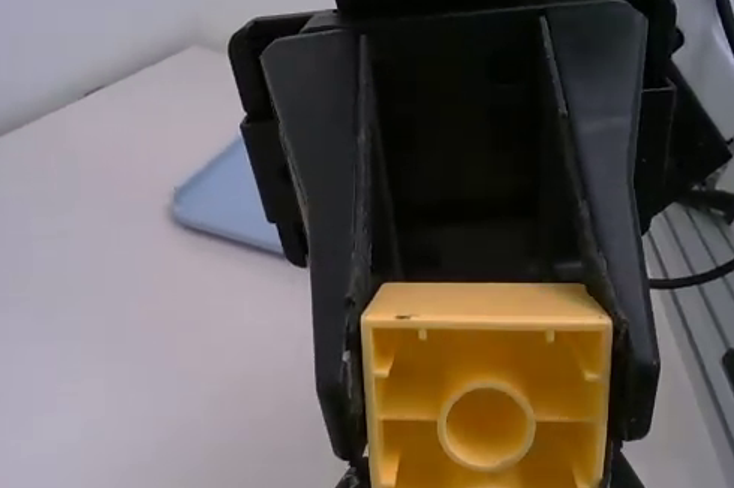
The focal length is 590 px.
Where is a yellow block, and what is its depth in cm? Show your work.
Location: (489, 373)
Edge pixels: (370, 457), (602, 457)
Apparent size = 602 - 370 = 232 px
Real size: about 3.0 cm
Depth = focal length * real size / apparent size = 590 * 3.0 / 232 = 7.6 cm
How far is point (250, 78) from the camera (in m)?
0.133
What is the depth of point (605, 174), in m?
0.089
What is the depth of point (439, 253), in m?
0.143
